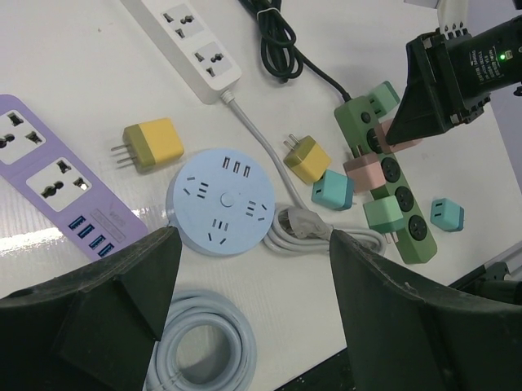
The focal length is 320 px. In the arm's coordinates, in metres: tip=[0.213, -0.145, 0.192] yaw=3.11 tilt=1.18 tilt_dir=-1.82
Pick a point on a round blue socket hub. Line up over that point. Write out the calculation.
Round blue socket hub: at (222, 203)
Where the gripper would land: (172, 254)
Error right in the image ≈ 0.038 m
Error up in the image ≈ 0.049 m
Image right, in the arm's axes = (cos(yaw), sin(yaw)) = (cos(3.11), sin(3.11)) = (-1.000, 0.032)
Image up, in the arm's axes = (-sin(yaw), cos(yaw)) = (-0.032, -1.000)
Move = error right * image right + error up * image up = 0.038 * (-1.000, 0.032) + 0.049 * (-0.032, -1.000) = (-0.040, -0.048) m
Target = tip + move = (0.213, -0.145) + (-0.040, -0.048) = (0.173, -0.193) m
Distance to move = sqrt((-0.040)^2 + (-0.048)^2) = 0.062 m
Lined up before the move (within 0.02 m)? 0.062 >= 0.02, so no
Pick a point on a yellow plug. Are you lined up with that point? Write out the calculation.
Yellow plug: at (151, 146)
Where the gripper would land: (172, 254)
Error right in the image ≈ -0.033 m
Error up in the image ≈ 0.096 m
Image right, in the arm's axes = (cos(yaw), sin(yaw)) = (cos(3.11), sin(3.11)) = (-1.000, 0.032)
Image up, in the arm's axes = (-sin(yaw), cos(yaw)) = (-0.032, -1.000)
Move = error right * image right + error up * image up = -0.033 * (-1.000, 0.032) + 0.096 * (-0.032, -1.000) = (0.030, -0.097) m
Target = tip + move = (0.213, -0.145) + (0.030, -0.097) = (0.243, -0.242) m
Distance to move = sqrt(0.030^2 + (-0.097)^2) = 0.102 m
Lined up (within 0.02 m)? 0.102 >= 0.02, so no
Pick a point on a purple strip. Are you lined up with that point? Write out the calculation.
Purple strip: at (57, 196)
Where the gripper would land: (172, 254)
Error right in the image ≈ -0.099 m
Error up in the image ≈ 0.039 m
Image right, in the arm's axes = (cos(yaw), sin(yaw)) = (cos(3.11), sin(3.11)) = (-1.000, 0.032)
Image up, in the arm's axes = (-sin(yaw), cos(yaw)) = (-0.032, -1.000)
Move = error right * image right + error up * image up = -0.099 * (-1.000, 0.032) + 0.039 * (-0.032, -1.000) = (0.098, -0.042) m
Target = tip + move = (0.213, -0.145) + (0.098, -0.042) = (0.311, -0.187) m
Distance to move = sqrt(0.098^2 + (-0.042)^2) = 0.107 m
Lined up (within 0.02 m)? 0.107 >= 0.02, so no
